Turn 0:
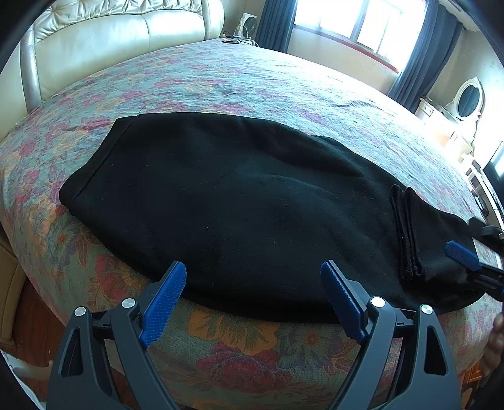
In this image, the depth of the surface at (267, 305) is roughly 12 cm.
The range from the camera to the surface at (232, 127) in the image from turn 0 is 21 cm.
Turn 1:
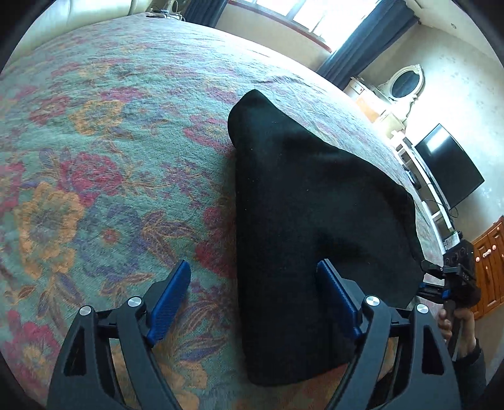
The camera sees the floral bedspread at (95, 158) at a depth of 13 cm.
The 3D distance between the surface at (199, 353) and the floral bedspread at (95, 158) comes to 18 cm.
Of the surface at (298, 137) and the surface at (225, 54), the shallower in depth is the surface at (298, 137).
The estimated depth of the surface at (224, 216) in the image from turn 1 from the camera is 17 cm.
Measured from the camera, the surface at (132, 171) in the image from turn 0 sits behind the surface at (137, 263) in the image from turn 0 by 4 cm.
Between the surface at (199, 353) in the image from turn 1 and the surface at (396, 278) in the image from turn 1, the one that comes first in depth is the surface at (199, 353) in the image from turn 1.
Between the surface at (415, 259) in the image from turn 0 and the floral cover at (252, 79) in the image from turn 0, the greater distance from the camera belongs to the floral cover at (252, 79) in the image from turn 0.
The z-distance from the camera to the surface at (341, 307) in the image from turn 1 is 8 cm.
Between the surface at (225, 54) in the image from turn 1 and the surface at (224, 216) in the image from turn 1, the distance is 62 cm.
